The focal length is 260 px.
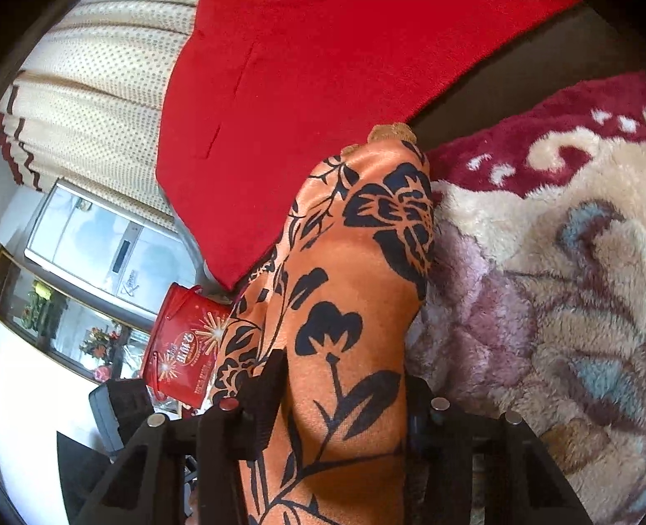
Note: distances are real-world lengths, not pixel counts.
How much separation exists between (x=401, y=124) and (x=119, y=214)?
1.522 meters

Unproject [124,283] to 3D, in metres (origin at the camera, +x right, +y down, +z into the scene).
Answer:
(-1.051, 0.078, 1.047)

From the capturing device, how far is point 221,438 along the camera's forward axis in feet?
0.183

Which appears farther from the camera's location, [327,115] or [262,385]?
[327,115]

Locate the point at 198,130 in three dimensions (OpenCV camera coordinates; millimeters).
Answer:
(-269, -292, 452)

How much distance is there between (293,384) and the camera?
83 millimetres

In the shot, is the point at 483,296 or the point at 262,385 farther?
the point at 483,296

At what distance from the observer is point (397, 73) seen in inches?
7.33

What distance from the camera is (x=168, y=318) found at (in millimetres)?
580

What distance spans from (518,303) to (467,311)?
0.094 ft

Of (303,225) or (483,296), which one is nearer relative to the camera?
(483,296)

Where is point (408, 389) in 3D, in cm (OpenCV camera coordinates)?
(3.1, 4.5, 8.0)

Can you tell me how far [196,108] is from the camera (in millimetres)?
419

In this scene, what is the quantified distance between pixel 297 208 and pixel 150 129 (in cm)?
98.0

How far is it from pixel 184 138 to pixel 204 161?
109 mm

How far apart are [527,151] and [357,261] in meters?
0.135

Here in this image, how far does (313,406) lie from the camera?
0.247 feet

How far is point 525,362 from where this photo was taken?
0.236ft

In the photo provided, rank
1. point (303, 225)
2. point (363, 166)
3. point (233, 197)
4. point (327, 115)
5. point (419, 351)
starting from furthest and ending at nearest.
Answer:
point (233, 197), point (327, 115), point (303, 225), point (363, 166), point (419, 351)

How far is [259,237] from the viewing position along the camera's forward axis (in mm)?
492

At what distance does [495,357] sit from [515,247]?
0.055m

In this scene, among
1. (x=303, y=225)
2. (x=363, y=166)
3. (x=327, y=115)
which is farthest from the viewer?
(x=327, y=115)

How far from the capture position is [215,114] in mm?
392
